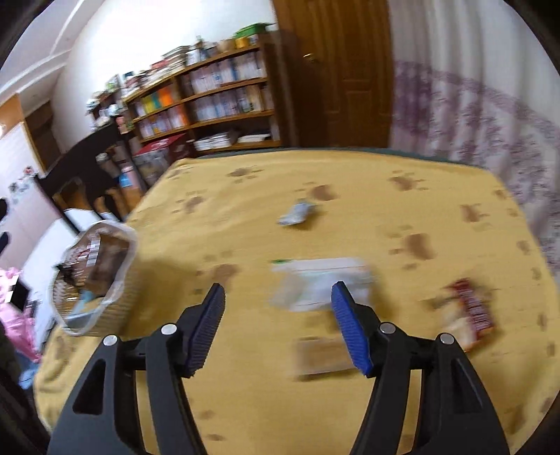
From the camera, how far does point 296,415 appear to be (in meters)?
0.134

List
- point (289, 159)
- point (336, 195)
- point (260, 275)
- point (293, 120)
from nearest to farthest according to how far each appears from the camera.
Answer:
point (260, 275) → point (336, 195) → point (289, 159) → point (293, 120)

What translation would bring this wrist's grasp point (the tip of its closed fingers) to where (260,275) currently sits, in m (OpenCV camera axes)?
(-0.021, 0.015, 0.115)

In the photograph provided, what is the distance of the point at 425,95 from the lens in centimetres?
78.2

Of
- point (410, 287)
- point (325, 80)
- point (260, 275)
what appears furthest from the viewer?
point (325, 80)

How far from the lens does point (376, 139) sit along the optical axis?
144.3cm

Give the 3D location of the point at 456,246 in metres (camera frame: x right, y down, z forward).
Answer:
(0.237, 0.020, 0.213)

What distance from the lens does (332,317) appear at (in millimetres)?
195

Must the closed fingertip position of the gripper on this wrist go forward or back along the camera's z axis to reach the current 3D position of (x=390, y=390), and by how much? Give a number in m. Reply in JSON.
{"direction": "back", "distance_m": 0.086}

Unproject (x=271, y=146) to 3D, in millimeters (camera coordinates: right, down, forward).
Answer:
(-50, -647, 1558)

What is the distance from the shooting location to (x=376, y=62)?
3.351ft

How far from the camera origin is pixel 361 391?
13.8 cm

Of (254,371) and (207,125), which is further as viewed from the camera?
(207,125)

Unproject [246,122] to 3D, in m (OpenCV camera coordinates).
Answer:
(-0.261, -0.904, 1.621)

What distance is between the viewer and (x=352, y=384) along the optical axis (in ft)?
0.475

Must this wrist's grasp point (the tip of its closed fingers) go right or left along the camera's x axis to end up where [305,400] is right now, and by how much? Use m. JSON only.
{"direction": "right", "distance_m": 0.022}

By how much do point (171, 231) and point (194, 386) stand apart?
237 mm

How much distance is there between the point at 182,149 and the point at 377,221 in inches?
70.64

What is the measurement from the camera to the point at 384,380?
47 mm

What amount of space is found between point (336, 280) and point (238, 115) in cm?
162.3

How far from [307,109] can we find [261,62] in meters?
0.518

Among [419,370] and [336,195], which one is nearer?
[419,370]

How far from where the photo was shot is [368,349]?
65mm

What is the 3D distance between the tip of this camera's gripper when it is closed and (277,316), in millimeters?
92

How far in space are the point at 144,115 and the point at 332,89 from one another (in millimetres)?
1839

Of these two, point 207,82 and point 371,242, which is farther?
point 207,82

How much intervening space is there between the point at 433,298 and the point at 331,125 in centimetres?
161.7
